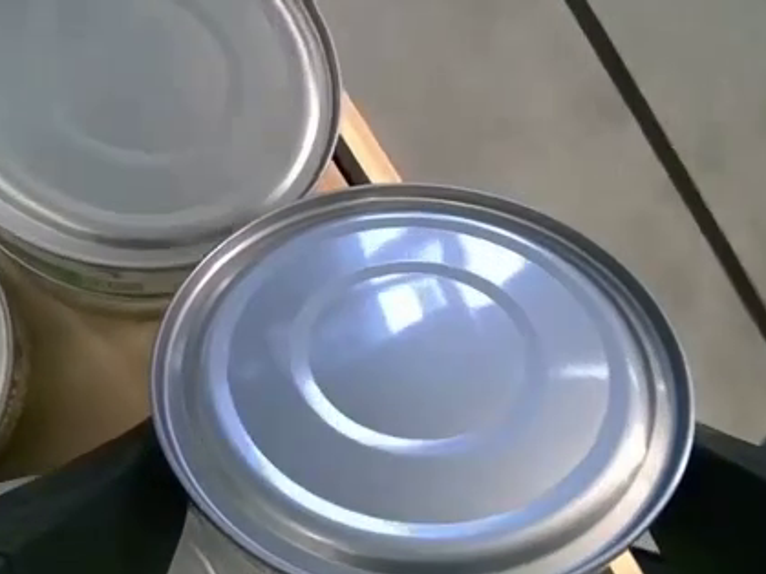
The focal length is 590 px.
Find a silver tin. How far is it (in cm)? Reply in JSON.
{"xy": [421, 412], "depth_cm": 8.9}
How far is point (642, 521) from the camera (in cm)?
8.2
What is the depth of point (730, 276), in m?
1.533
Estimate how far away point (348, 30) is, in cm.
124.0
